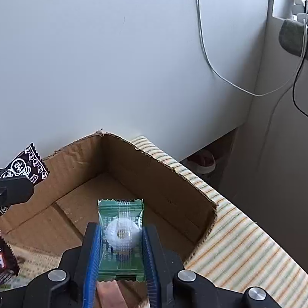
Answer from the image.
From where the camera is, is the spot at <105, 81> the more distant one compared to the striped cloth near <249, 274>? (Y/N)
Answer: Y
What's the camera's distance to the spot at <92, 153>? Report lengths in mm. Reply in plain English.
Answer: Measured from the camera, the spot at <92, 153> is 268 millimetres away.
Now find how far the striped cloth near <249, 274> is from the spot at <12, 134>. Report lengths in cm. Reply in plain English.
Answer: Taking depth into account, the spot at <12, 134> and the striped cloth near <249, 274> are 29.9 centimetres apart.
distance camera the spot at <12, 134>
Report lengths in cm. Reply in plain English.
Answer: From where the picture was taken, the spot at <12, 134> is about 23.2 centimetres away.
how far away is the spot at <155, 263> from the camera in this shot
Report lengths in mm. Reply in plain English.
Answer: Measured from the camera, the spot at <155, 263> is 85 millimetres away.
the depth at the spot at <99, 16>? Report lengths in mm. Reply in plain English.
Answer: The distance between the lens and the spot at <99, 16> is 229 millimetres.
